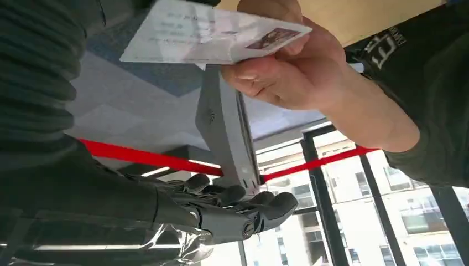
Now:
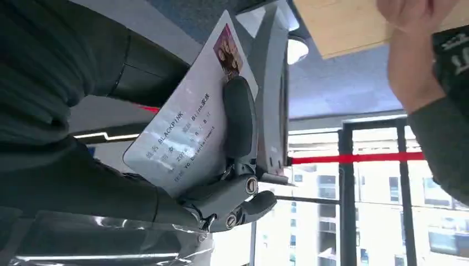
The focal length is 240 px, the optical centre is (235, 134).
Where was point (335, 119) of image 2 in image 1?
[295, 131]
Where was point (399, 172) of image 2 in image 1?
[361, 166]
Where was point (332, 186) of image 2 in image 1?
[307, 195]
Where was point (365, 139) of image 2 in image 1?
[325, 143]
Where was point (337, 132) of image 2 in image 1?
[299, 142]
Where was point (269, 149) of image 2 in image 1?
[240, 171]
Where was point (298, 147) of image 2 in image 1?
[267, 165]
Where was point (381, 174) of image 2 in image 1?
[348, 172]
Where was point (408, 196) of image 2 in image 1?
[376, 187]
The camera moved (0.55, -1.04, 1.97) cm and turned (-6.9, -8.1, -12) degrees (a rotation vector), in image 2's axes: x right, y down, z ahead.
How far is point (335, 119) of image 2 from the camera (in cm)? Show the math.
Match in image 1: (295, 131)
Lens distortion: small
Without the rotation = (295, 131) rotated by (6.9, 8.1, 12) degrees = (335, 118)
Shift in y = 118 - 119 = -1 px, too small to triangulate
Depth ≈ 318.4 cm
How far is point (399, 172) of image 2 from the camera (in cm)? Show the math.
Match in image 1: (361, 166)
Lens distortion: small
Without the rotation = (361, 166) rotated by (6.9, 8.1, 12) degrees = (398, 170)
Shift in y = 170 - 172 = -2 px, too small to triangulate
Depth ≈ 280.7 cm
